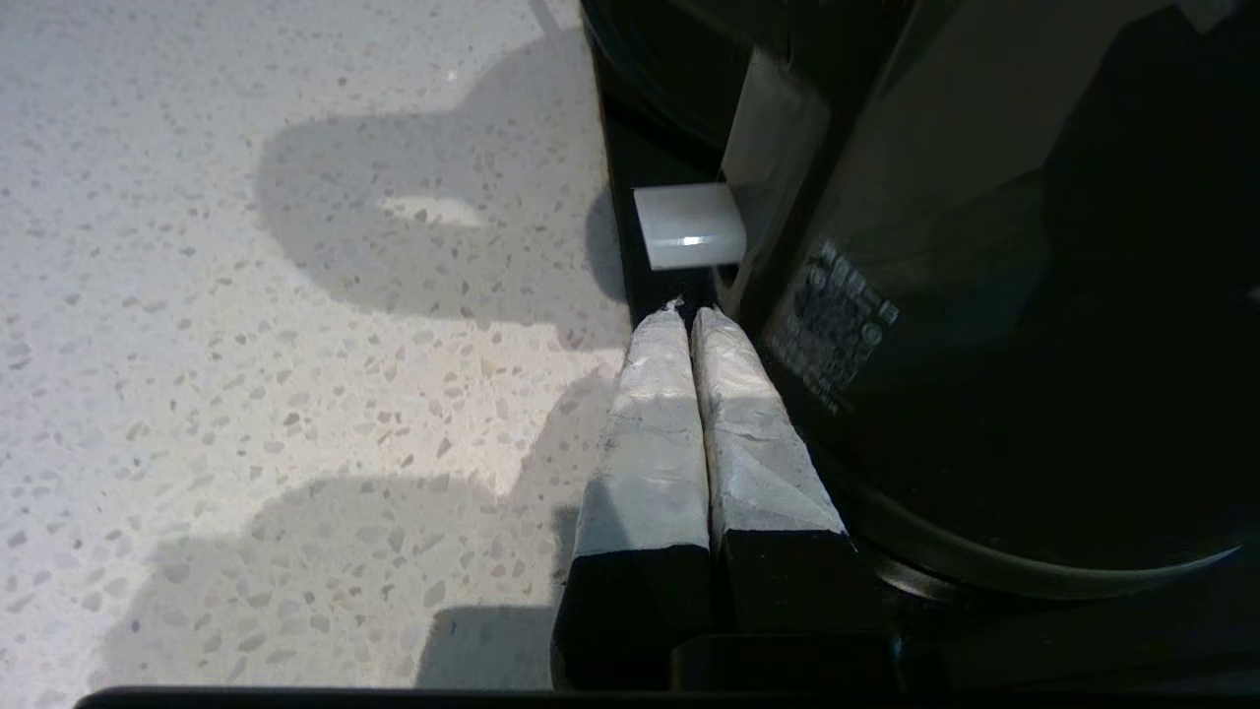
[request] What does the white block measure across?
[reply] 20 mm
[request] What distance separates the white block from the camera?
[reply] 121 mm
